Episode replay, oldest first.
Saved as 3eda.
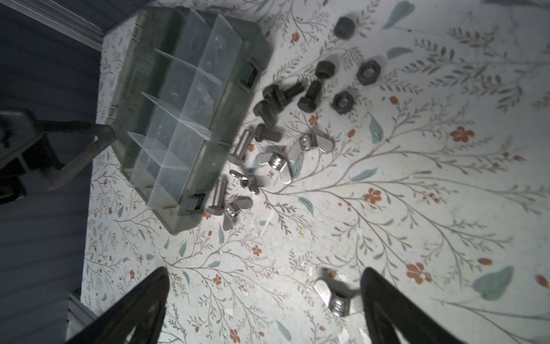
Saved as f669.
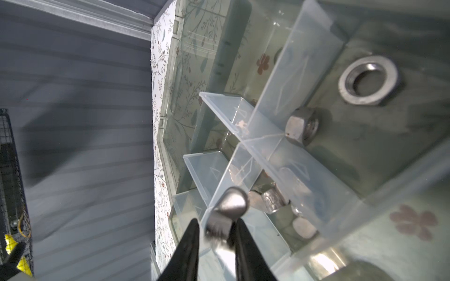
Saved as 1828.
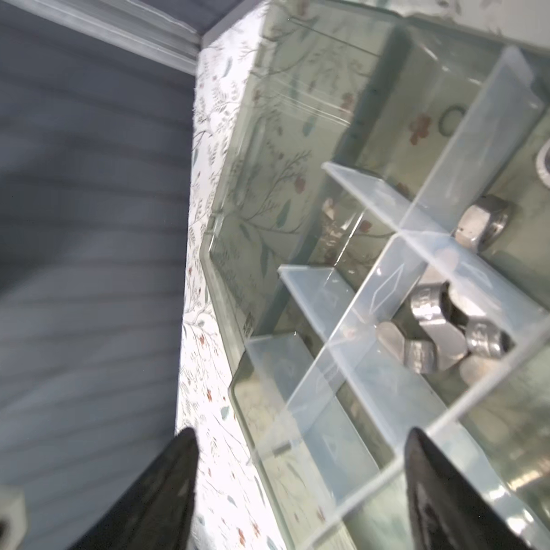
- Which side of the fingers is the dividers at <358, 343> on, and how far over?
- right 3.5 cm
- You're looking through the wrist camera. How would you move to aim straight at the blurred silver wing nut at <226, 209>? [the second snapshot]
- right 0.7 cm and up 0.8 cm
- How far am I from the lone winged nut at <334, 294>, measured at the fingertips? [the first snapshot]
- about 15.5 cm
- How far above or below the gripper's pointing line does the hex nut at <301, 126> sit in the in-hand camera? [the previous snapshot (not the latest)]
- up 4.7 cm
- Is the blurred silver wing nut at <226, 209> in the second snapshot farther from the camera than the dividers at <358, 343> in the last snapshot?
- no
